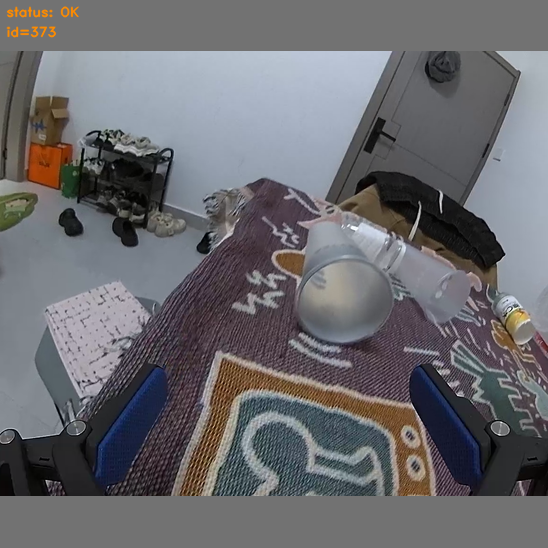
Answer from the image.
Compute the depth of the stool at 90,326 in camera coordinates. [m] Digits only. 0.52
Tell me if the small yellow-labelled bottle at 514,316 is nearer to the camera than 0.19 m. no
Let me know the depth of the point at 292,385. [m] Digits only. 0.20
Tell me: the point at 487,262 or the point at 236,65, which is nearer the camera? point at 487,262
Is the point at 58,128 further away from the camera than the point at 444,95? yes
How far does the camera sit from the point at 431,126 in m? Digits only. 1.44
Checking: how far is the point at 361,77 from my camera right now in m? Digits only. 1.36
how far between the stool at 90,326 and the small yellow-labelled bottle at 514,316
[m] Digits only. 0.89
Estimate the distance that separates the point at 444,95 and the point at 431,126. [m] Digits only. 0.24
